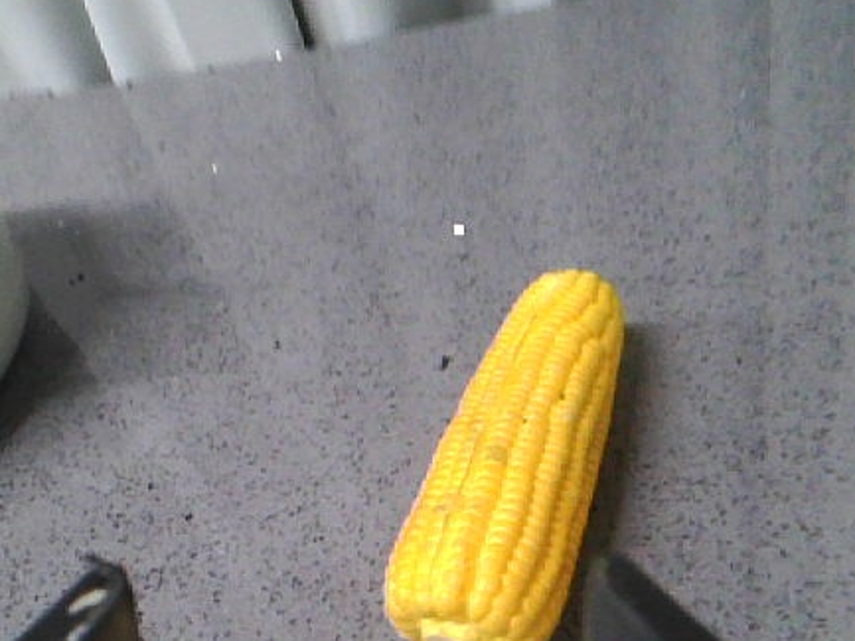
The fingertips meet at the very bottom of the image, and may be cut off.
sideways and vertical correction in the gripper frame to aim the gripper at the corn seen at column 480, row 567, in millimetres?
35 millimeters to the right, then 73 millimeters down
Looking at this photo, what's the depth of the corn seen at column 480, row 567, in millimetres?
roughly 263 millimeters
